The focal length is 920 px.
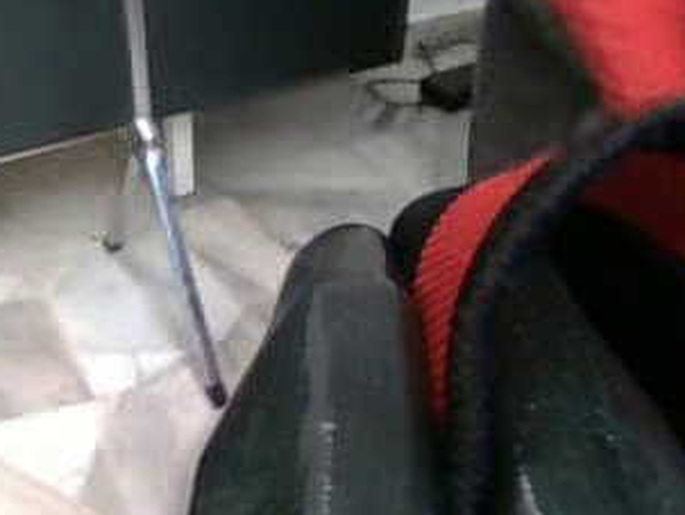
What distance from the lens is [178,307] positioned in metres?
1.345

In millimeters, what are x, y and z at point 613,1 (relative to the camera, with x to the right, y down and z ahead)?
(271, -257, 954)

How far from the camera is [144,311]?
4.364ft

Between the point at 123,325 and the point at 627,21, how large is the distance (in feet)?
2.536

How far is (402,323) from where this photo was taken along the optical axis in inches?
2.64

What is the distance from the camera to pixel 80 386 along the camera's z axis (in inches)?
47.22

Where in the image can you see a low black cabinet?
(73, 12)

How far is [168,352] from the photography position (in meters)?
1.267

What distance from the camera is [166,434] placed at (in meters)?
1.144

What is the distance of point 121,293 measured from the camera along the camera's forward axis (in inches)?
53.55

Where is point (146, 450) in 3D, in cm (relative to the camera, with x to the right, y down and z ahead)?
(-24.6, 24.1, 112.1)

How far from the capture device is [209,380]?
1.186 metres
